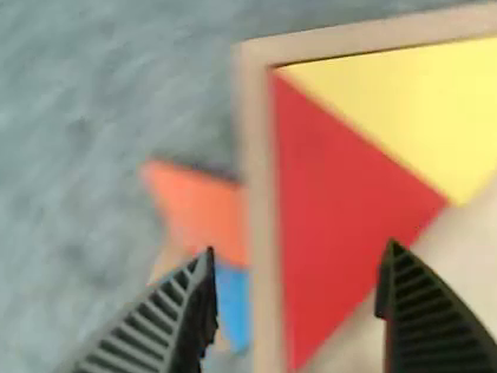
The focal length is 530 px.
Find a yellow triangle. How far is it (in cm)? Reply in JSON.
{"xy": [450, 109], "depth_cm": 15.8}
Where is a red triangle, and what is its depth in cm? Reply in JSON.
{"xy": [347, 200], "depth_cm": 16.0}
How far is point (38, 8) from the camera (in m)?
0.203
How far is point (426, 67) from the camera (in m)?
0.161
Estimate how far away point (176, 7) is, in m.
0.192
